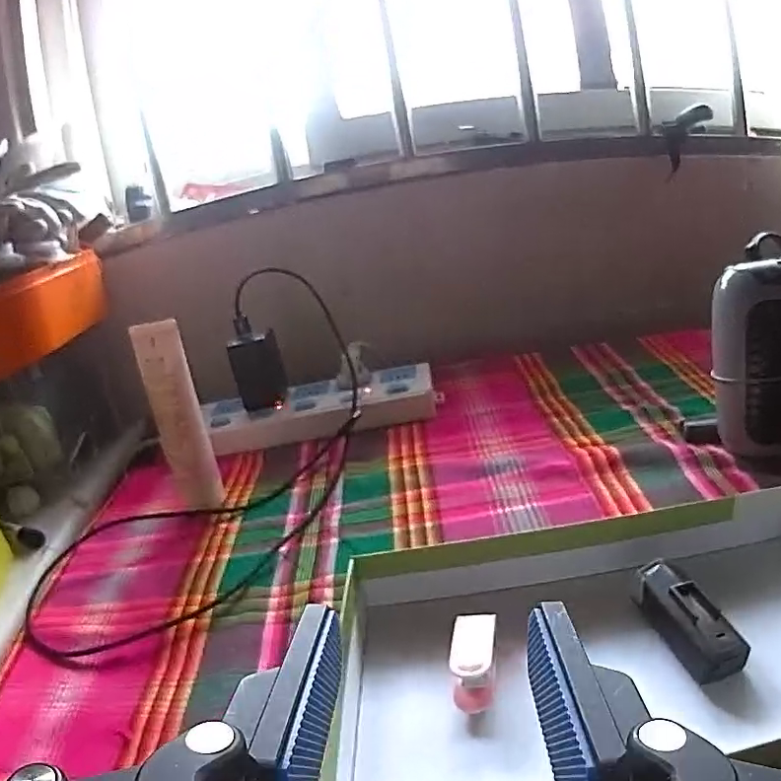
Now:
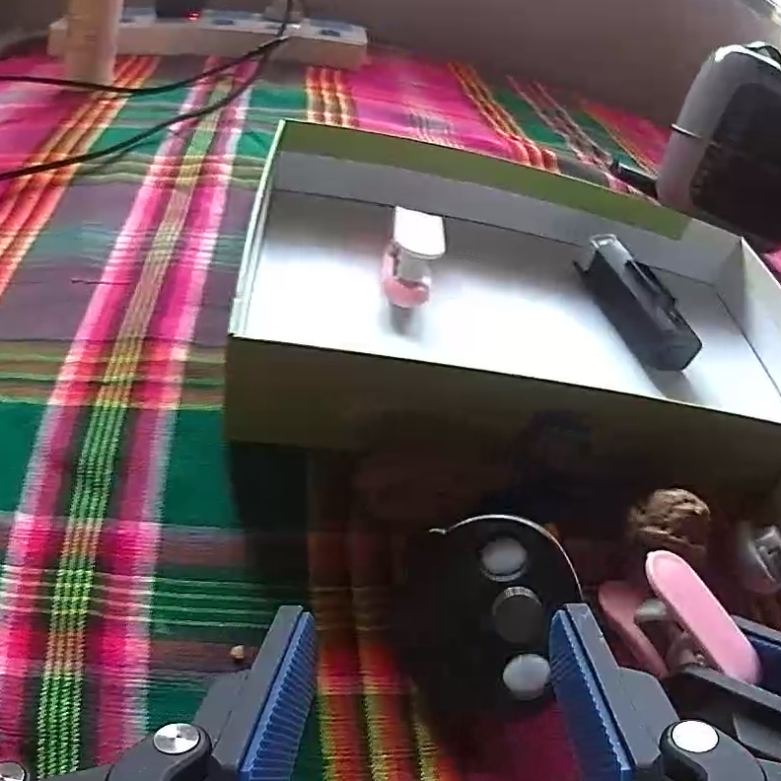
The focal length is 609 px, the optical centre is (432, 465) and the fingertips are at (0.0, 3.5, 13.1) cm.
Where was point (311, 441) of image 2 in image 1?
out of view
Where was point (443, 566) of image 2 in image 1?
out of view
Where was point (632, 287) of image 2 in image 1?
[678, 615]
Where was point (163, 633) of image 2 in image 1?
out of view
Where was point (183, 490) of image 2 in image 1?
out of view
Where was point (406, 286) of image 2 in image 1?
[473, 695]
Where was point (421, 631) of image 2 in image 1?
out of view
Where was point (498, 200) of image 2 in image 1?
[554, 561]
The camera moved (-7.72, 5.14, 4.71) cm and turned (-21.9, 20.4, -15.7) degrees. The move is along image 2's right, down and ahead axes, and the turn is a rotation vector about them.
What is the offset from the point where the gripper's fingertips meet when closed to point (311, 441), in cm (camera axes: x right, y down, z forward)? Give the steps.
Match in image 1: out of view, so can't triangulate
Depth by eye ~ 15.5 cm
Right of the camera = (x - centre x) * depth / focal length = (311 - 432) * 15.5 / 609 = -3.1 cm
Down from the camera = (y - centre y) * depth / focal length = (441 - 465) * 15.5 / 609 = -0.6 cm
From the fingertips = (right, down, depth) - fingertips = (-3.1, -0.6, 15.5) - (0.0, 3.5, 13.1) = (-3.1, -4.1, 2.4) cm
If I closed now, would that point be between the fingertips? no
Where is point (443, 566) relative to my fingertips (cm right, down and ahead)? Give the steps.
Match in image 1: out of view, so can't triangulate
Depth by eye ~ 13.2 cm
Right of the camera = (x - centre x) * depth / focal length = (443 - 432) * 13.2 / 609 = 0.2 cm
Down from the camera = (y - centre y) * depth / focal length = (566 - 465) * 13.2 / 609 = 2.2 cm
From the fingertips = (right, down, depth) - fingertips = (0.2, 2.2, 13.2) - (0.0, 3.5, 13.1) = (0.2, -1.3, 0.1) cm
If I closed now, would that point be between the fingertips? maybe
